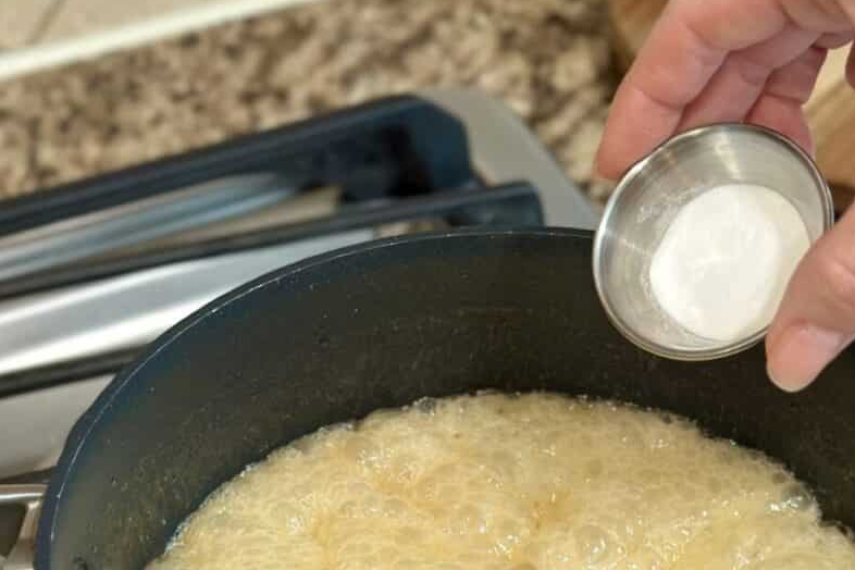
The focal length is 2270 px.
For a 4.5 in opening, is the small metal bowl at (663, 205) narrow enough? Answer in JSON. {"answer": true}
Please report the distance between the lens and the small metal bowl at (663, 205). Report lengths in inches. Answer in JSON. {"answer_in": 23.6}
